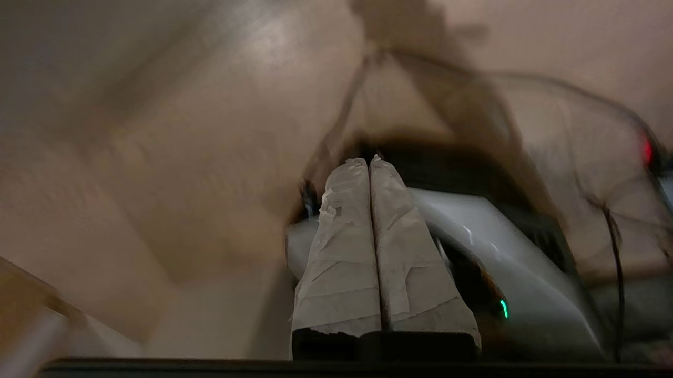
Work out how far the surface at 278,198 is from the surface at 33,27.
68.3 centimeters
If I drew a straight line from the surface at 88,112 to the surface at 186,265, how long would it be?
64.1 centimeters
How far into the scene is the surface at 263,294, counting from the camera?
111.0 centimeters
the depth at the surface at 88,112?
89.6 centimeters
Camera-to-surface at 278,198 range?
96.6 centimeters
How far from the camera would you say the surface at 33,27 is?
77.2 centimeters
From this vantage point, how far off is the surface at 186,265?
129.7 centimeters
